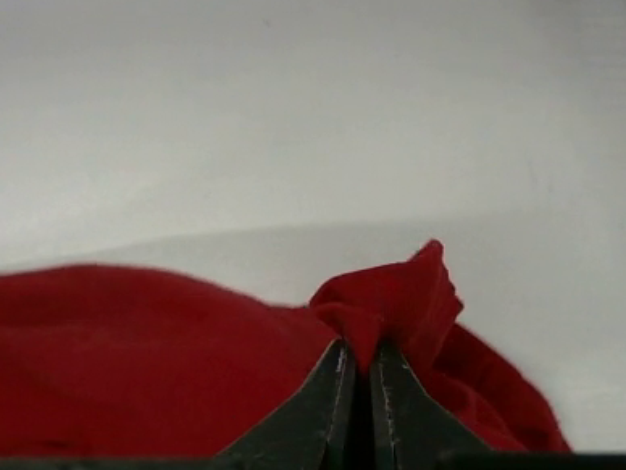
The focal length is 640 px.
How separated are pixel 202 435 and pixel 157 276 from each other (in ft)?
0.337

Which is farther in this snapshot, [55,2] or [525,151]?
[55,2]

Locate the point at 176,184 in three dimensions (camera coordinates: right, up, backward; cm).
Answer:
(-8.5, 3.1, -40.9)

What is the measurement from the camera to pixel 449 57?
1.379 feet

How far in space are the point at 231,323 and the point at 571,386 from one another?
0.193m

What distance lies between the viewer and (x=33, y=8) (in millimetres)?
470

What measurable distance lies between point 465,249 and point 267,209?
0.404ft

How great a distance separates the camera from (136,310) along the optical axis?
373 millimetres

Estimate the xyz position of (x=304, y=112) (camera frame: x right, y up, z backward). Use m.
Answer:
(-0.005, 0.079, -0.418)

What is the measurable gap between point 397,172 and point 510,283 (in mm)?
97

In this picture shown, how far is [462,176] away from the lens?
1.280 ft

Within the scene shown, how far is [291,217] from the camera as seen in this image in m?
0.393

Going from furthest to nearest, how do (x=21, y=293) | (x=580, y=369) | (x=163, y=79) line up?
(x=163, y=79) > (x=21, y=293) > (x=580, y=369)

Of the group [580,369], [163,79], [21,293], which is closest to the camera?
[580,369]

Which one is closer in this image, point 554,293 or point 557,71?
point 554,293

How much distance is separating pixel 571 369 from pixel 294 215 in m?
0.185

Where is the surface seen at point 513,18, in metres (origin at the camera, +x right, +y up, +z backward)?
(0.136, 0.146, -0.426)

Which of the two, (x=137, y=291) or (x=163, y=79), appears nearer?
(x=137, y=291)

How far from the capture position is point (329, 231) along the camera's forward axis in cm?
38.7

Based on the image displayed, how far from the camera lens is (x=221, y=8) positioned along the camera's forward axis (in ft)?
1.484

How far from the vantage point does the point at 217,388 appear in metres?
0.331

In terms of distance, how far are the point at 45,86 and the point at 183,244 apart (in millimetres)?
154

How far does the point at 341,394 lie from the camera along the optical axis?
104 millimetres
